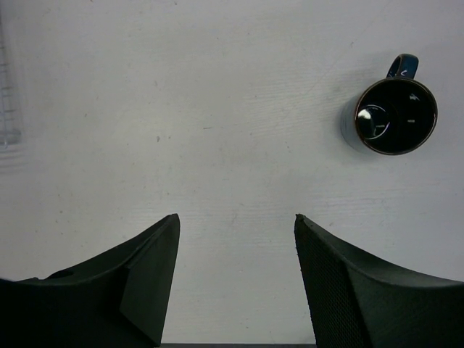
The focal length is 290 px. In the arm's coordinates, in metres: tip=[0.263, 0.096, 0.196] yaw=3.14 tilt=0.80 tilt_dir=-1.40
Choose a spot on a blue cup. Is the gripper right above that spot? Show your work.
Blue cup: pixel (395, 116)
Where the gripper would land: (264, 180)
Offset right in the image ~ 0.130 m
Offset up in the image ~ 0.067 m
Image right, in the arm's axes = (cos(yaw), sin(yaw)) = (cos(3.14), sin(3.14)) = (-1.000, 0.002)
Image up, in the arm's axes = (-sin(yaw), cos(yaw)) = (-0.002, -1.000)
Move = offset right * image right + offset up * image up = 0.130 * (-1.000, 0.002) + 0.067 * (-0.002, -1.000) = (-0.130, -0.067) m
Target = tip + move = (0.263, 0.096) + (-0.130, -0.067) = (0.133, 0.029) m
Distance to move = sqrt((-0.130)**2 + (-0.067)**2) = 0.146 m
Lined up (within 0.02 m)? 0.146 >= 0.02, so no
